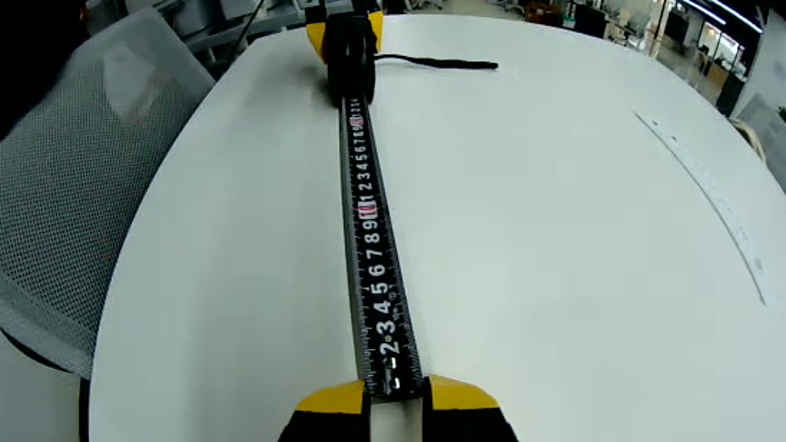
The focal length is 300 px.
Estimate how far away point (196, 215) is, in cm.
18.8
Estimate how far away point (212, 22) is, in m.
0.93
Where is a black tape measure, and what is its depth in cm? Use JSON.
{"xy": [384, 335], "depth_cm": 12.5}
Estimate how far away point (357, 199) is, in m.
0.18
